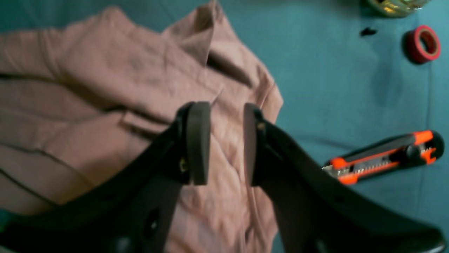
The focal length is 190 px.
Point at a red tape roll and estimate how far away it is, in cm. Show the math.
Location: (422, 43)
Edges: (414, 29), (430, 60)
Size in pixels = sqrt((430 - 414)^2 + (60 - 29)^2) = 35 px
Real size: about 4.5 cm
Distance = focal length * real size / size in pixels = 190 * 4.5 / 35 = 24.4 cm
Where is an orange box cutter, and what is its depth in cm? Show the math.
Location: (382, 158)
Edges: (379, 142), (387, 172)
Size in pixels = sqrt((387 - 379)^2 + (172 - 142)^2) = 31 px
Real size: about 3.5 cm
Distance = focal length * real size / size in pixels = 190 * 3.5 / 31 = 21.5 cm
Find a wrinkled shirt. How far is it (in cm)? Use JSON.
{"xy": [105, 98], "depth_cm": 20.1}
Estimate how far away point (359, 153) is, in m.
0.227
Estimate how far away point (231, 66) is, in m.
0.219
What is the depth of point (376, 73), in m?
0.245
